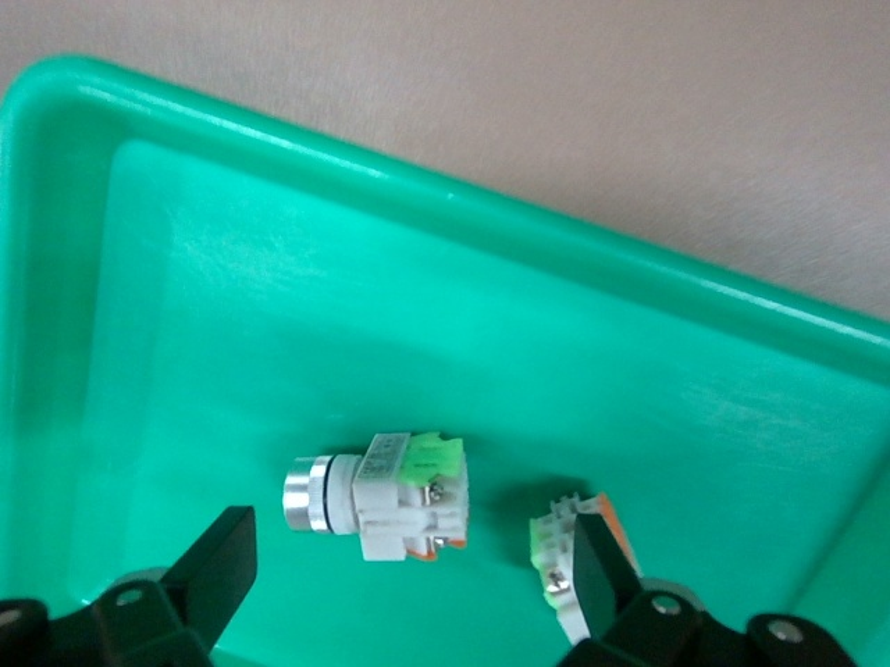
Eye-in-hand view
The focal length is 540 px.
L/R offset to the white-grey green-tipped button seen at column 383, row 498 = 1.1 cm to the left.
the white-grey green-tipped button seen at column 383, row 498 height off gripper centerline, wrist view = 1.1 cm up.
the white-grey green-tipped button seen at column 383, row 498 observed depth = 17.0 cm.
